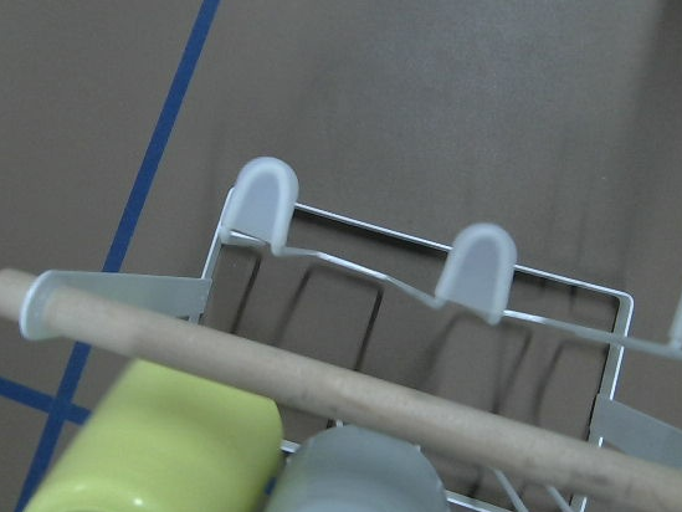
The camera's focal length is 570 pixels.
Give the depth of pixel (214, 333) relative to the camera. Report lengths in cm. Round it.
About 16cm
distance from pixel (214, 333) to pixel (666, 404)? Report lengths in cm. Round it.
About 27cm
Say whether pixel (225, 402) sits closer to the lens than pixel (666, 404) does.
Yep
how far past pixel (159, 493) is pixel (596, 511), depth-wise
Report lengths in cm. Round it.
About 14cm
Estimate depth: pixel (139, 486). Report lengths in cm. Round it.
About 17cm
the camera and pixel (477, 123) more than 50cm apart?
Nope
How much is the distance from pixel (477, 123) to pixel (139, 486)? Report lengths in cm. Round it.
About 26cm
